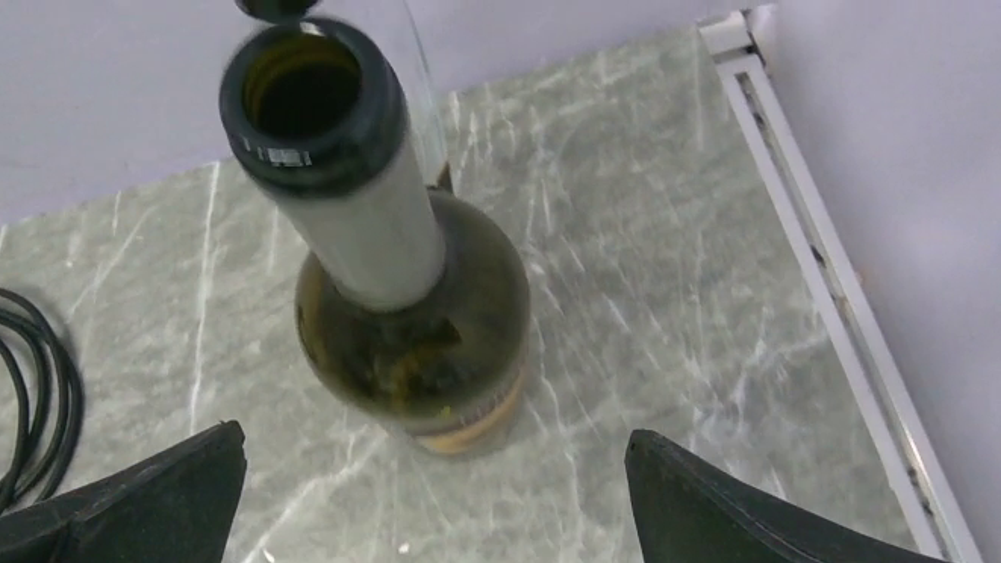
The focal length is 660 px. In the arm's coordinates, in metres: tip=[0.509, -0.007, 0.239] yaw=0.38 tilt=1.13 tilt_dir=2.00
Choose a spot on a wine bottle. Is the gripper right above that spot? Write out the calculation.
Wine bottle: pixel (411, 298)
Going straight down, the gripper lands at: (494, 496)
Gap right in the image ~ -0.006 m
Gap up in the image ~ 0.036 m
Image right, in the arm's axes = (cos(yaw), sin(yaw)) = (cos(0.38), sin(0.38)) = (0.929, 0.371)
Image up, in the arm's axes = (-sin(yaw), cos(yaw)) = (-0.371, 0.929)
Move = gap right * image right + gap up * image up = -0.006 * (0.929, 0.371) + 0.036 * (-0.371, 0.929) = (-0.019, 0.031) m
New position = tip + move = (0.509, -0.007) + (-0.019, 0.031) = (0.490, 0.024) m
Length of the move = sqrt((-0.019)**2 + 0.031**2) = 0.036 m
Lined up (within 0.02 m)? 0.036 >= 0.02, so no
